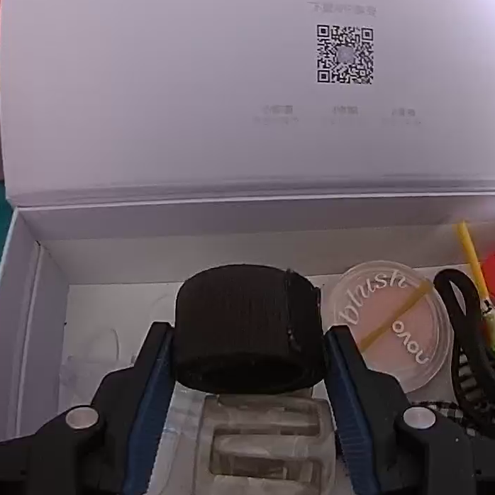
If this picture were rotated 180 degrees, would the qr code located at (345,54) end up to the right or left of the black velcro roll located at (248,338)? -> left
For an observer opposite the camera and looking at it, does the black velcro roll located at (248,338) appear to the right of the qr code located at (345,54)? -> yes
